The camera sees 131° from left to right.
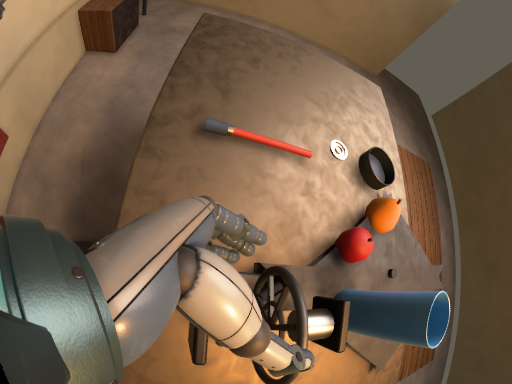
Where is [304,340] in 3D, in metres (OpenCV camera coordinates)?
(0.060, 0.185, 0.231)

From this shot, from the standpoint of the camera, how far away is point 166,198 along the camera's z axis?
485mm

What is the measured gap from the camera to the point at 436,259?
1.998 m

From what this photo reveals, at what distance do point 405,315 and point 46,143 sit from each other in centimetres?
193.3

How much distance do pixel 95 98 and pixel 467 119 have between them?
4.973 m

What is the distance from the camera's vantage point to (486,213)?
6.676ft

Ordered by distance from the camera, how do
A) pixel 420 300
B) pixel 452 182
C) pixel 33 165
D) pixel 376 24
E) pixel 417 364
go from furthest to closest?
pixel 452 182 > pixel 376 24 > pixel 417 364 > pixel 33 165 > pixel 420 300

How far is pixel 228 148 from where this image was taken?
0.577 m

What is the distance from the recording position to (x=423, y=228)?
203.9cm

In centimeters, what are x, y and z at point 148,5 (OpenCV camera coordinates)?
(-121.4, -210.5, 169.1)

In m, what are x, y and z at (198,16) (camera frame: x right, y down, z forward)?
(-0.625, -1.906, 1.849)

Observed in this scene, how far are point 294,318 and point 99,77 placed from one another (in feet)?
6.418

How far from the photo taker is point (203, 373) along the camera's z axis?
0.385 meters

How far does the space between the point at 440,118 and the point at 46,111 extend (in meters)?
5.458

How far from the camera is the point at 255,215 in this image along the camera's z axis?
0.548 m

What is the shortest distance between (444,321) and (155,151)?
752 millimetres

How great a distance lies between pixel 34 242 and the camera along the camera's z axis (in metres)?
0.031

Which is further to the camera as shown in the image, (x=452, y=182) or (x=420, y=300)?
(x=452, y=182)

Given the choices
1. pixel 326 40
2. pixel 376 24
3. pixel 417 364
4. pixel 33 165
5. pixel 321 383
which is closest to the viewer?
pixel 321 383

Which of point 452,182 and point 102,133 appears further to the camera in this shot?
point 452,182

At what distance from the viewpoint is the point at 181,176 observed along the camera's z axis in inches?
20.16

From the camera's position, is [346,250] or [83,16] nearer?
[346,250]

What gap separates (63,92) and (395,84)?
4.348 m
